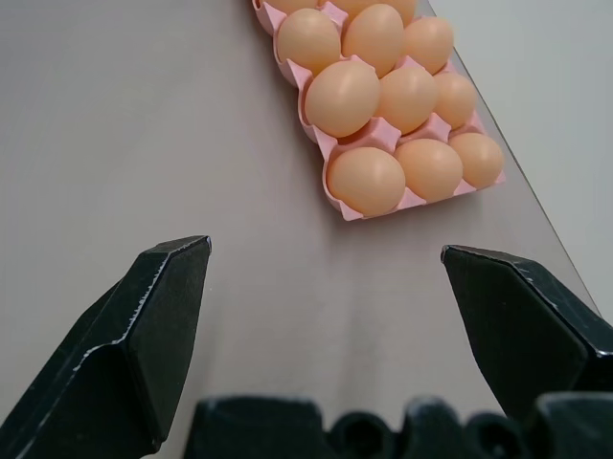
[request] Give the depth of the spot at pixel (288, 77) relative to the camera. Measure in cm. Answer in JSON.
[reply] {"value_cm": 23.1}
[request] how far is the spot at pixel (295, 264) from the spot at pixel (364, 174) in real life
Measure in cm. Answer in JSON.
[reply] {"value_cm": 6.1}
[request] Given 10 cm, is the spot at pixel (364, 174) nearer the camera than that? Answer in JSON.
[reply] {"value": false}
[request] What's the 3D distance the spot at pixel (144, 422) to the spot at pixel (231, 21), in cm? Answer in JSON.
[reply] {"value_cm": 26.7}
